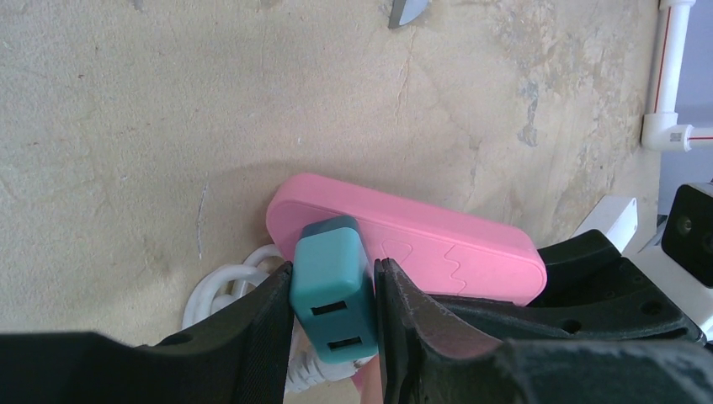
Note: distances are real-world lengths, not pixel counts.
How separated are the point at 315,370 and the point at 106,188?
12.5 cm

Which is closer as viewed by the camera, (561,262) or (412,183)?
(561,262)

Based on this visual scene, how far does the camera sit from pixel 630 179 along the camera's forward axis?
1.564 ft

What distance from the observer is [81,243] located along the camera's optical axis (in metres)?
0.147

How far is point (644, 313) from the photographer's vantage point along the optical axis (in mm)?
155

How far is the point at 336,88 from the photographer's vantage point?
0.669 feet

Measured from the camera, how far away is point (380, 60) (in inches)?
8.60

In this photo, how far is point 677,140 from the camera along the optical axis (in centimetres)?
44.0

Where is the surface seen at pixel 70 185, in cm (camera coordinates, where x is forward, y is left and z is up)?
(14.2, 11.3, 0.6)

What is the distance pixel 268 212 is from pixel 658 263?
0.207 metres

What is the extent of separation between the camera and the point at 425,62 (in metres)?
0.239

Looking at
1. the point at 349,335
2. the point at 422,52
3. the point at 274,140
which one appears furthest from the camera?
the point at 422,52

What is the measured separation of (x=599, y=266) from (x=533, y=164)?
157 mm

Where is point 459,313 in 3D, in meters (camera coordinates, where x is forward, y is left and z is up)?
(0.168, -0.048, -0.052)

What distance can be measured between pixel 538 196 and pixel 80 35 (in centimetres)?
35.4

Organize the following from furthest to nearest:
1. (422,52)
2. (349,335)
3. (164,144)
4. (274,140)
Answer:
1. (422,52)
2. (274,140)
3. (164,144)
4. (349,335)

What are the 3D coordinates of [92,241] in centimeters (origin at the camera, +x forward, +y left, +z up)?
(14.9, 10.9, -1.6)

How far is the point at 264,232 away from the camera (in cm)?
19.1

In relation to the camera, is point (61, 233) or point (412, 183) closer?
point (61, 233)

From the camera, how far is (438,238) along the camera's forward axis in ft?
0.528

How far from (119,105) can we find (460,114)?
0.692ft

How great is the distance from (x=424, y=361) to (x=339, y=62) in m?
0.173
